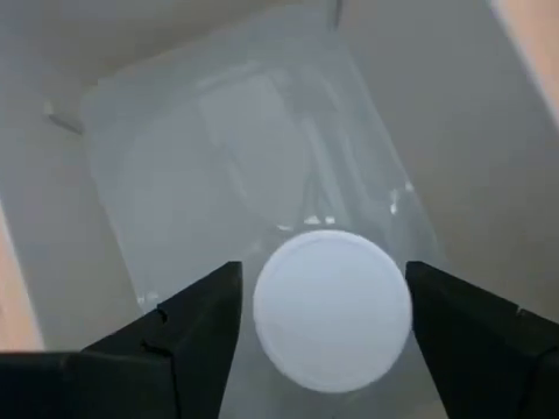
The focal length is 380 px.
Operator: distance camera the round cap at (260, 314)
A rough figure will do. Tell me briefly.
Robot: 3 inches.
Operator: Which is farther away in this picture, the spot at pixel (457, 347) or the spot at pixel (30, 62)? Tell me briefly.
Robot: It's the spot at pixel (30, 62).
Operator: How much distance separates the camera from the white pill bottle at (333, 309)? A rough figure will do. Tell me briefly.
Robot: 3 inches or so.
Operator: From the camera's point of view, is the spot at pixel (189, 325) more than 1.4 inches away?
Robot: Yes
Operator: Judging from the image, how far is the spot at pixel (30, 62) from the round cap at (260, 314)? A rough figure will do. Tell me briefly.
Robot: The distance is about 5 inches.
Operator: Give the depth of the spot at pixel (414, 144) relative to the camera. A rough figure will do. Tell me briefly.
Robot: Its depth is about 5 inches.
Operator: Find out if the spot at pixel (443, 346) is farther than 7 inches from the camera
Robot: No
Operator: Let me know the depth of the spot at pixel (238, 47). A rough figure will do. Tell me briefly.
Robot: 7 inches from the camera.
